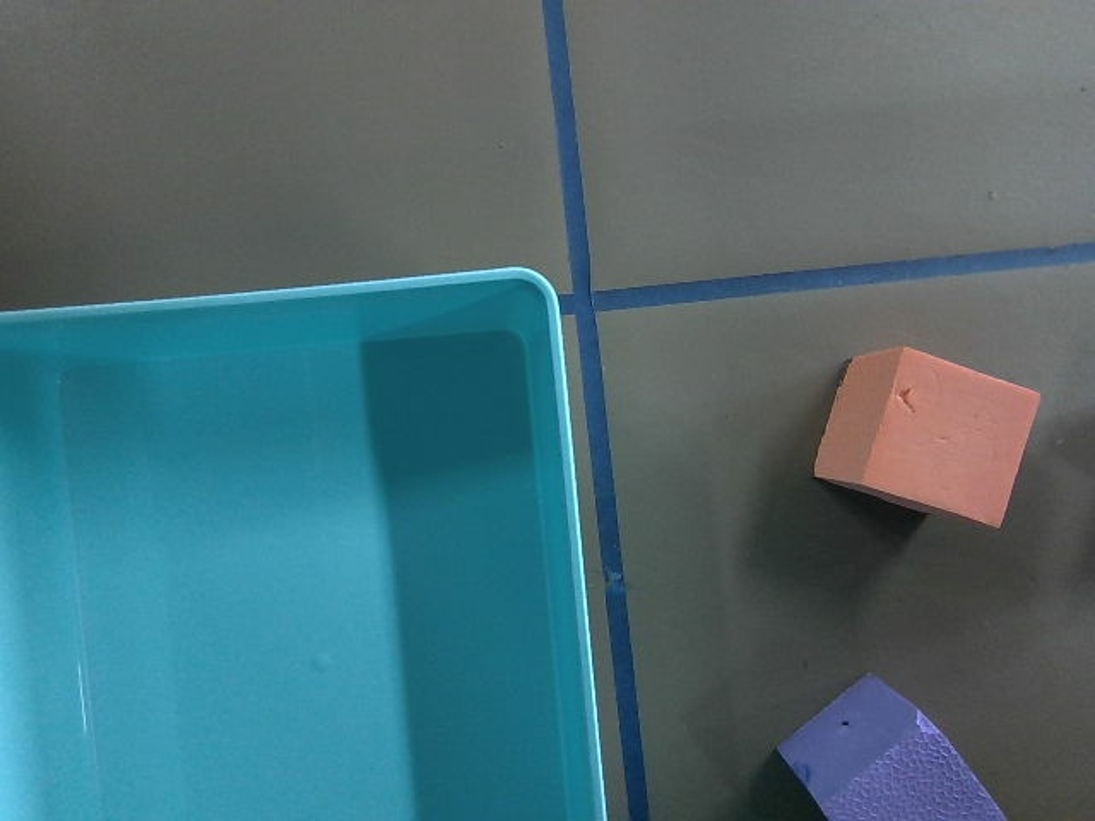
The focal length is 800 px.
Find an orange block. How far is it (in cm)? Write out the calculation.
Pixel: (926, 435)
Endpoints: (904, 505), (950, 363)
Apparent span = sqrt((950 - 904)**2 + (505 - 363)**2) = 149 px
Real span ~ 6.3 cm
Distance from the camera = focal length * real span / apparent span = 800 * 6.3 / 149 = 33.8 cm
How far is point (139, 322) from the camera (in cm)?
29.5
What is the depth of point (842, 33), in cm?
39.2
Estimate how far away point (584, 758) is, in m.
0.30
